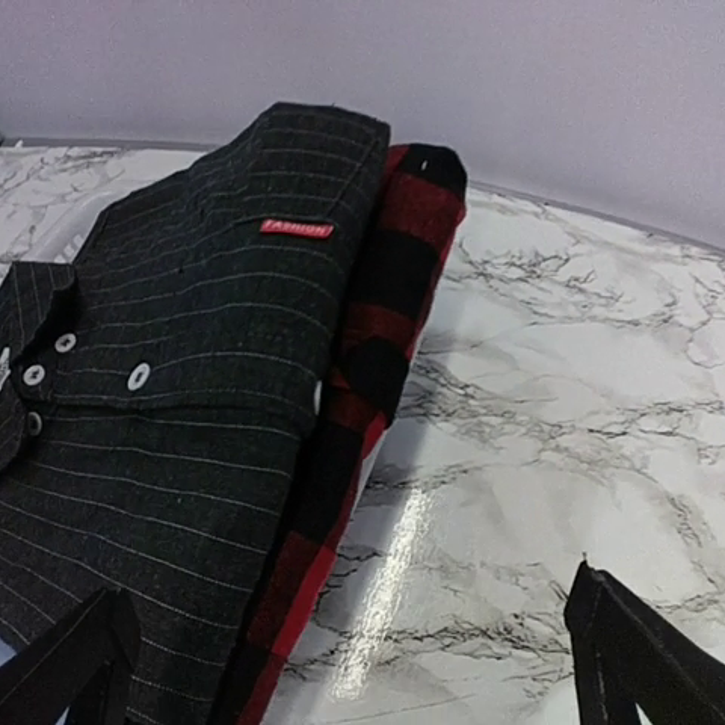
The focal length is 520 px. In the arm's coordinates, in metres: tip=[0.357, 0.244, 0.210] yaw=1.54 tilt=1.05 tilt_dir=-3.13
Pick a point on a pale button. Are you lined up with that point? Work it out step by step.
Pale button: pixel (141, 373)
Going straight down, the gripper lands at: (368, 652)
Gap right in the image ≈ -0.075 m
Gap up in the image ≈ 0.088 m
Image right, in the arm's axes = (cos(yaw), sin(yaw)) = (cos(1.54), sin(1.54)) = (0.031, 1.000)
Image up, in the arm's axes = (-sin(yaw), cos(yaw)) = (-1.000, 0.031)
Move = gap right × image right + gap up × image up = -0.075 × (0.031, 1.000) + 0.088 × (-1.000, 0.031) = (-0.090, -0.072) m
New position = tip + move = (0.357, 0.244) + (-0.090, -0.072) = (0.267, 0.172) m
Length of the move = √((-0.090)² + (-0.072)²) = 0.115 m
Lined up (within 0.02 m)? 0.115 ≥ 0.02, so no
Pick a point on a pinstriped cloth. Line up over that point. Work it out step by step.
Pinstriped cloth: pixel (147, 490)
Going straight down, the gripper lands at: (368, 652)
Gap right in the image ≈ -0.069 m
Gap up in the image ≈ 0.046 m
Image right, in the arm's axes = (cos(yaw), sin(yaw)) = (cos(1.54), sin(1.54)) = (0.031, 1.000)
Image up, in the arm's axes = (-sin(yaw), cos(yaw)) = (-1.000, 0.031)
Move = gap right × image right + gap up × image up = -0.069 × (0.031, 1.000) + 0.046 × (-1.000, 0.031) = (-0.048, -0.068) m
New position = tip + move = (0.357, 0.244) + (-0.048, -0.068) = (0.309, 0.176) m
Length of the move = √((-0.048)² + (-0.068)²) = 0.083 m
Lined up before the move (within 0.02 m)? 0.083 ≥ 0.02, so no
